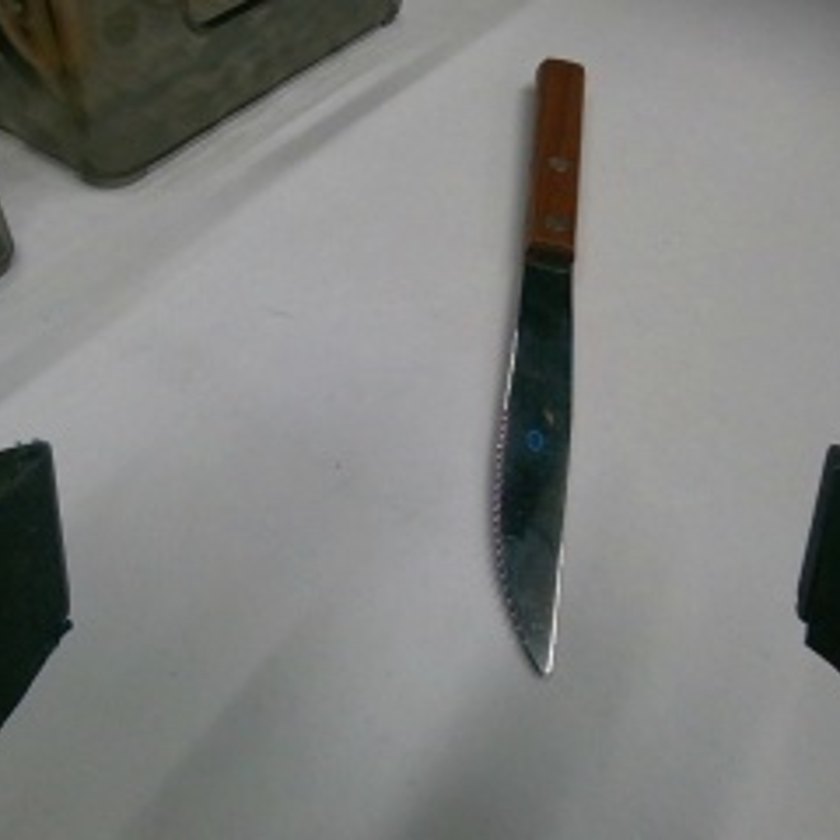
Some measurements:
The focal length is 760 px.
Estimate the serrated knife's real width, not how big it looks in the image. roughly 1.6 centimetres
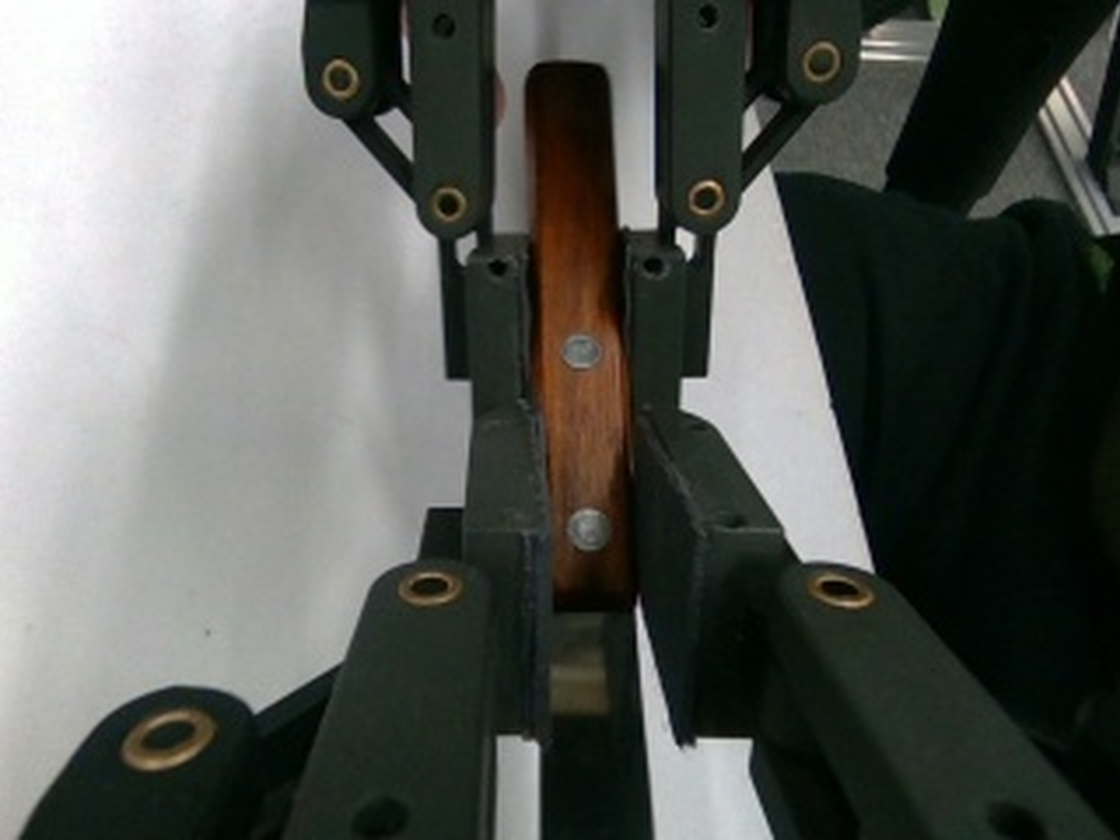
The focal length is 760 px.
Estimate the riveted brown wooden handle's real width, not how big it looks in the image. roughly 1.2 centimetres
